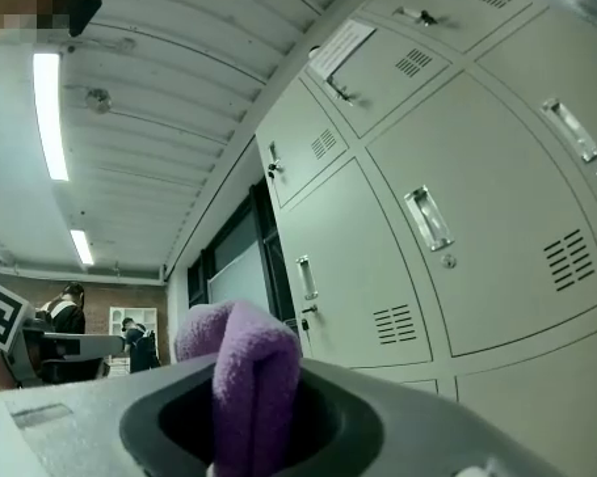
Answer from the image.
camera to the spot at (211, 195) distance pls
a) 1.4 m
b) 2.2 m
b)
Report the depth value at the spot at (221, 232).
a) 5.9 m
b) 1.4 m
c) 2.9 m
d) 0.7 m
c)
Which one is deeper in the image, the purple cloth seen at (253, 402) or the spot at (162, 351)?
a) the purple cloth seen at (253, 402)
b) the spot at (162, 351)
b)
Looking at this photo, what's the depth of the spot at (173, 226)?
a) 7.2 m
b) 1.8 m
c) 2.9 m
d) 4.6 m
c)
Does the camera see the spot at (274, 385) at a greater distance than the spot at (223, 222)?
a) No
b) Yes
a)
The spot at (205, 270) is how far from the camera?
a) 12.7 m
b) 6.3 m
c) 3.1 m
c)
Length of the straight line joining the spot at (274, 385) and the spot at (162, 351)?
a) 5.0 m
b) 15.5 m
c) 8.8 m
a)
